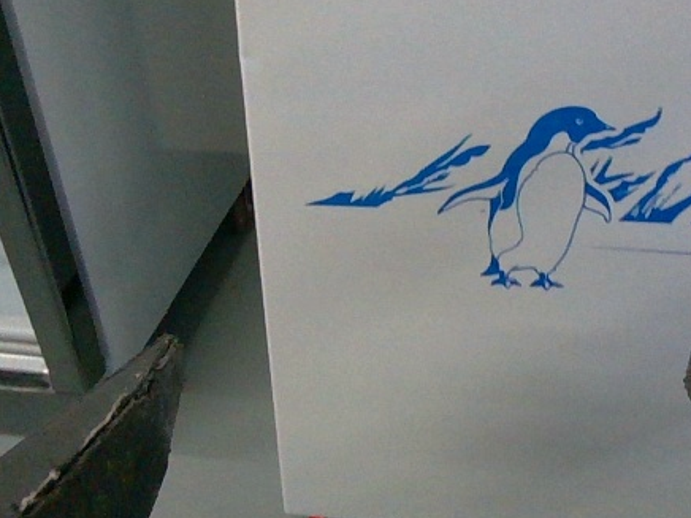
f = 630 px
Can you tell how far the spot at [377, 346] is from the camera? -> 0.452 meters or so.
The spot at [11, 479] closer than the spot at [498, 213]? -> Yes
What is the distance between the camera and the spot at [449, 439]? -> It's about 0.498 meters away.
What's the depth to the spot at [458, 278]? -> That's 0.408 meters.
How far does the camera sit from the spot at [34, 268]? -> That's 0.566 meters.
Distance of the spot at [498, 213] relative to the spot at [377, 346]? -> Straight line: 0.135 meters.
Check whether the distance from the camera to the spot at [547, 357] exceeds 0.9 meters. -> No
